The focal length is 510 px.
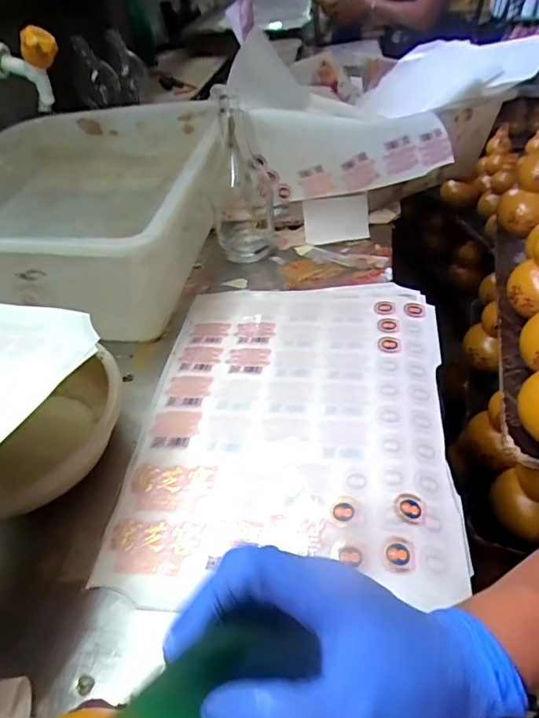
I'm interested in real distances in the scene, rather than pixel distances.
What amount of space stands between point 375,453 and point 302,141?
1.476 feet

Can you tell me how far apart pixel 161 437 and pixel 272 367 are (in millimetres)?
135

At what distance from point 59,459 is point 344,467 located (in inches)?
9.64

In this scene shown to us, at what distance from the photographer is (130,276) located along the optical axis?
52.0 cm

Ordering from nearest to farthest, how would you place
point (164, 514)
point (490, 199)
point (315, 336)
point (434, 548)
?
point (434, 548)
point (164, 514)
point (315, 336)
point (490, 199)

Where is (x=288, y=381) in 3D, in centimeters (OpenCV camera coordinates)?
(2.0, 2.3, 52.3)

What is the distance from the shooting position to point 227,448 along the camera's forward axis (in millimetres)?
468

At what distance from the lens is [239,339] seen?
0.579 metres

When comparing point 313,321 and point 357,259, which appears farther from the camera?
point 357,259

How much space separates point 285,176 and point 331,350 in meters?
0.302

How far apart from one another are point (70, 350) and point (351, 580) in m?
0.270

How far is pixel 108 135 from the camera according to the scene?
2.759 feet

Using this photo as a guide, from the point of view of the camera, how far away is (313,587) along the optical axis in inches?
8.75

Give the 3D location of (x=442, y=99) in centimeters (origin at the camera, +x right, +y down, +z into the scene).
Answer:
(31.5, -47.3, 93.7)

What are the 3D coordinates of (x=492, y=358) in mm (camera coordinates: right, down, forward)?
(396, -1, 915)

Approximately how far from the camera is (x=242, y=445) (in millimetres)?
467

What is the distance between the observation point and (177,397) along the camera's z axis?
516 mm

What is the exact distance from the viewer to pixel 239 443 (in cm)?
46.9

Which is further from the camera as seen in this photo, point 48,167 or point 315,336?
point 48,167

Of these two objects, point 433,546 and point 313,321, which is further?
point 313,321

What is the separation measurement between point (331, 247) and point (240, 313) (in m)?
0.202

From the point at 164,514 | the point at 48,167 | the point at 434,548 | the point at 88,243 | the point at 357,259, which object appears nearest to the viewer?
the point at 434,548

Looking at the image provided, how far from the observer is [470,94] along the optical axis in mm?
724
